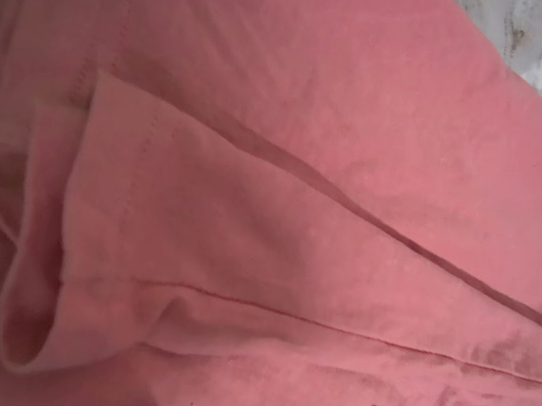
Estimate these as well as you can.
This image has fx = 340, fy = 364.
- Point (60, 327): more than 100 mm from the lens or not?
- Nope
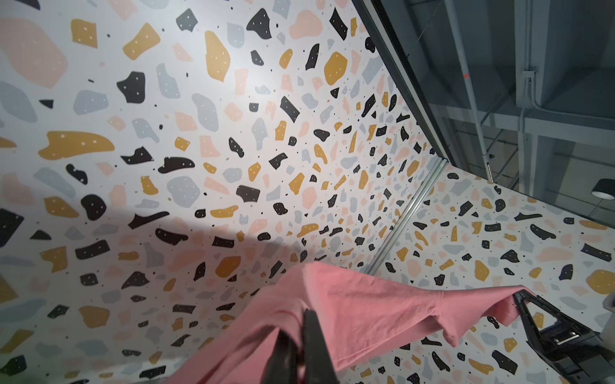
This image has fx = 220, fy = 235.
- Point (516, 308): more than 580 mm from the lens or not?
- Nope
